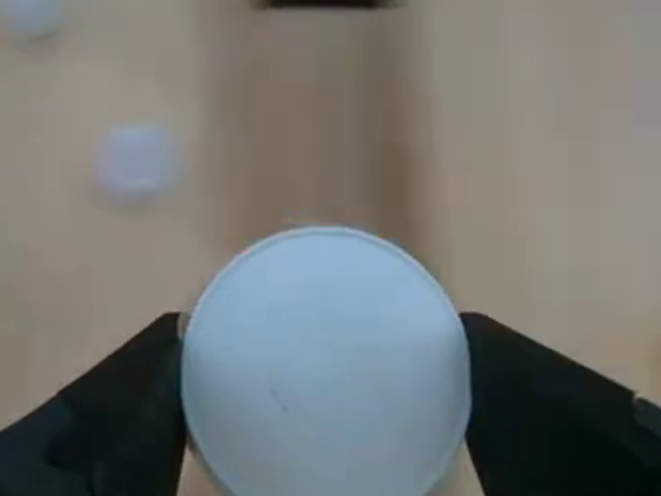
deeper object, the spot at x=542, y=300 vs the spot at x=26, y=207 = the spot at x=26, y=207
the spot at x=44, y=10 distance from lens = 11.8 inches
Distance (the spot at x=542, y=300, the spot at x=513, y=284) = 0.6 inches
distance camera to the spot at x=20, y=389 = 12.2 inches
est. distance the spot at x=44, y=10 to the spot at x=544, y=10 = 8.9 inches
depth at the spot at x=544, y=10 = 10.6 inches
